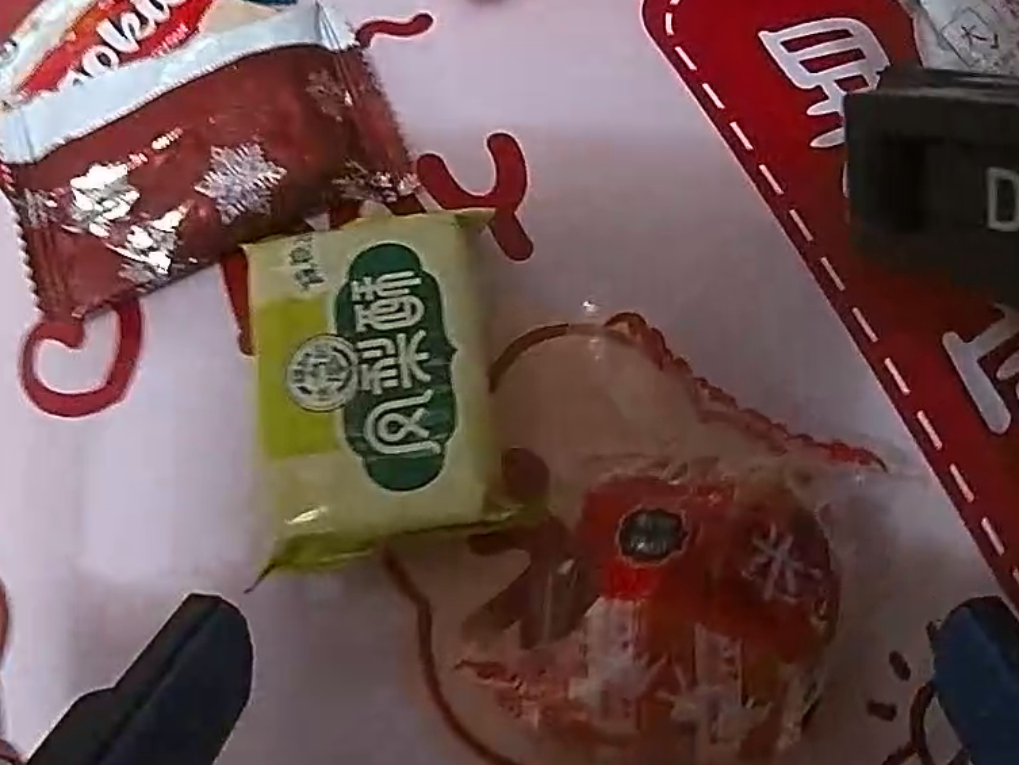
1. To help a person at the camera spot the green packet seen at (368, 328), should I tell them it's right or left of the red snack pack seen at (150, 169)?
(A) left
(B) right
(B) right
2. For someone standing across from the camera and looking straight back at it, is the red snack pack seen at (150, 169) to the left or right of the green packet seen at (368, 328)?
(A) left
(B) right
(B) right
